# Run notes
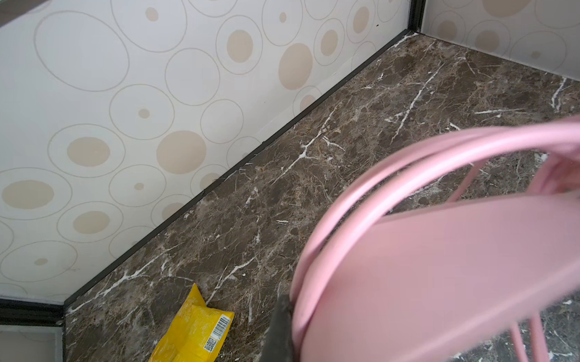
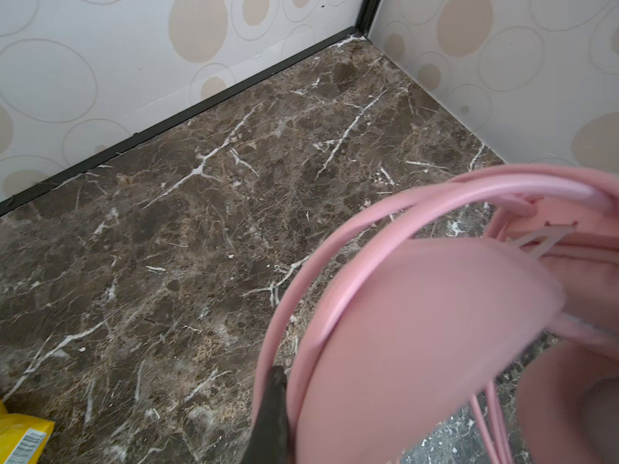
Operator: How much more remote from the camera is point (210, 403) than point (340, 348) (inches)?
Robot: 9.6
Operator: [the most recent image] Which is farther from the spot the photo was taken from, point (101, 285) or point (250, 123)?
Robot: point (250, 123)
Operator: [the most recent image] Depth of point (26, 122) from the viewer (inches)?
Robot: 12.7
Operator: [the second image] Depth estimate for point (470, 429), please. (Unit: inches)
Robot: 14.2
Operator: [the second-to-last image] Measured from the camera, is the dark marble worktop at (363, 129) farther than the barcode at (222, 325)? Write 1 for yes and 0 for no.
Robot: 1
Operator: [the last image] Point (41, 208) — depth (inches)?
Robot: 13.7
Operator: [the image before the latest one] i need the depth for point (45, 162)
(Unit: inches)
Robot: 15.7
